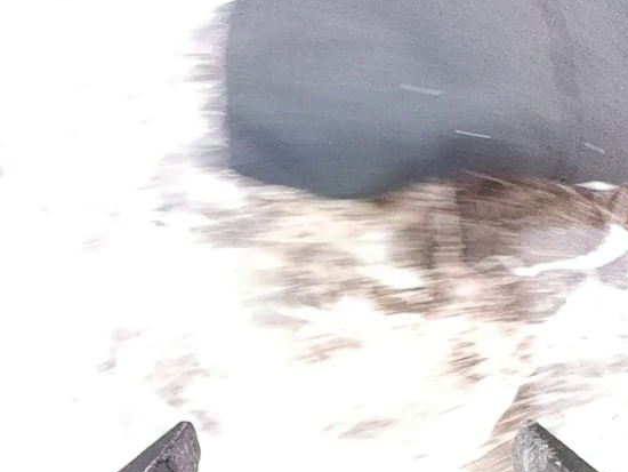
### How far above or below the gripper's pointing line does the spot @ (457, 77) sit in the in-hand camera?
Up 87 millimeters.

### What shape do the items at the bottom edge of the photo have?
They taper towards blunt tips.

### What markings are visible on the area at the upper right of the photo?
A few short, thin, pale streaks are visible there.

### Which direction, left or right, aligns the end effector with the spot @ (457, 77)?
Right.

### Tell me whether the jaws would still fall short of the spot @ (457, 77) once pushed 94 millimeters along their axis. Reply YES or NO.
NO.

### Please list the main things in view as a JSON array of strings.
["gripper fingers", "dark blue-grey surface", "blurred white and brown surface"]

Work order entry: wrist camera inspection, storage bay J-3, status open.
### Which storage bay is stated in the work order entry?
The stated storage bay is J-3.

